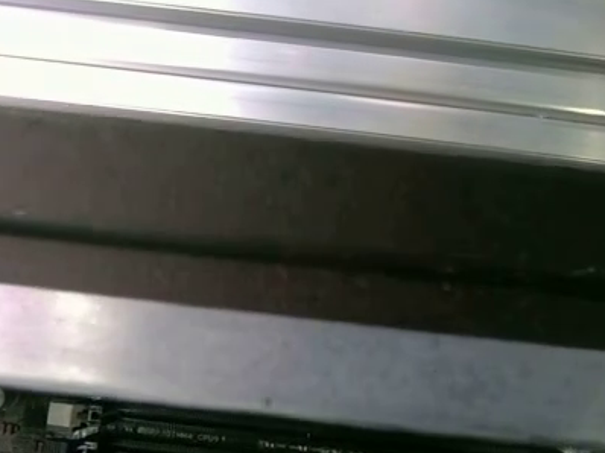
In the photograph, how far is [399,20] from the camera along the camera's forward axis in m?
0.227

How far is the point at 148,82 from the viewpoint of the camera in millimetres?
230

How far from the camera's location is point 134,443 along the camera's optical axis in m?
0.183

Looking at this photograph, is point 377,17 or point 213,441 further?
point 377,17

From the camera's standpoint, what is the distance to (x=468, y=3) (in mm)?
226

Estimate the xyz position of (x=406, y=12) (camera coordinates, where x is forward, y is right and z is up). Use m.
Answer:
(0.227, 0.039, 0.079)

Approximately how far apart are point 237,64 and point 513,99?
0.102m

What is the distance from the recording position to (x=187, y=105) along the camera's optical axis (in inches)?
9.00

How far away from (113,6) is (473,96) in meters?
0.138

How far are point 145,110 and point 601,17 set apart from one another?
172 mm

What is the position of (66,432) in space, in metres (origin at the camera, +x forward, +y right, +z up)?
(0.172, -0.067, -0.058)

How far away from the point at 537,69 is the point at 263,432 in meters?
0.161

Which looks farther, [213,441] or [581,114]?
[581,114]

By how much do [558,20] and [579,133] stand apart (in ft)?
0.142

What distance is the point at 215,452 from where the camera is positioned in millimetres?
181

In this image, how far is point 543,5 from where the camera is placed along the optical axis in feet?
0.733

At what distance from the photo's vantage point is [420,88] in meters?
0.223

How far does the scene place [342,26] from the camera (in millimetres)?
228

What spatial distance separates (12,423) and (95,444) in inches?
1.16

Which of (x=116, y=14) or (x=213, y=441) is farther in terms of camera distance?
(x=116, y=14)

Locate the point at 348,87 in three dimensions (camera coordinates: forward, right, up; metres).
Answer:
(0.225, 0.017, 0.051)
